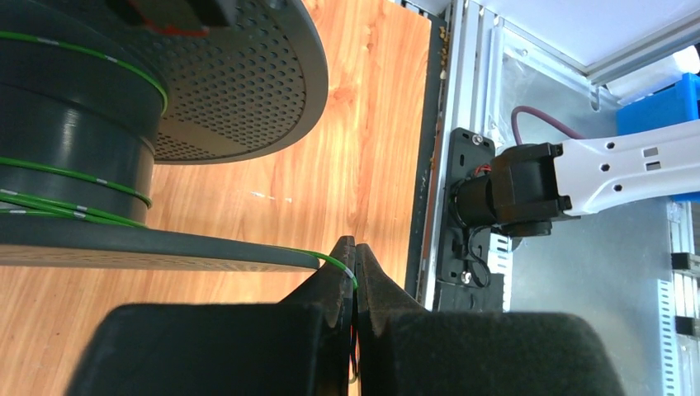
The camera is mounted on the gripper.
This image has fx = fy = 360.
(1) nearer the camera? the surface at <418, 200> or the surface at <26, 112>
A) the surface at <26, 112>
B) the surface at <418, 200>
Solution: A
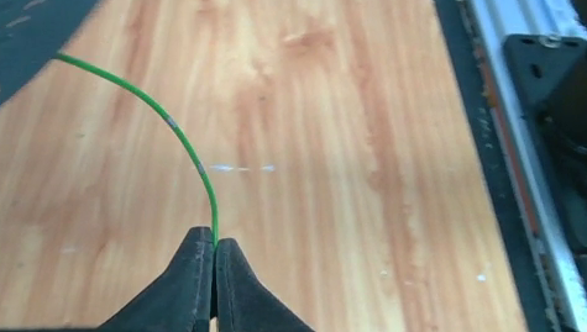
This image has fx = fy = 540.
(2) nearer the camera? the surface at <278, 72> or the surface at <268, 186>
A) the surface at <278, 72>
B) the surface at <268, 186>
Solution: B
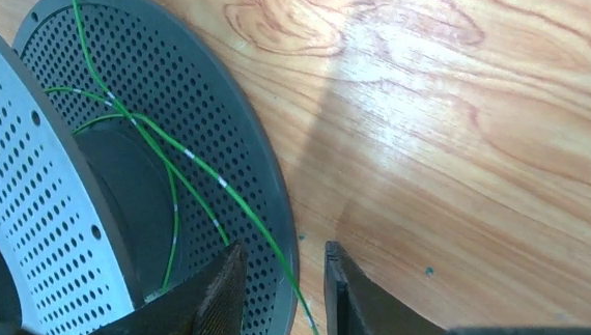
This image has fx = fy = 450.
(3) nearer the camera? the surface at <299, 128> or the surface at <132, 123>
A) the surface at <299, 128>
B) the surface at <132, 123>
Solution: A
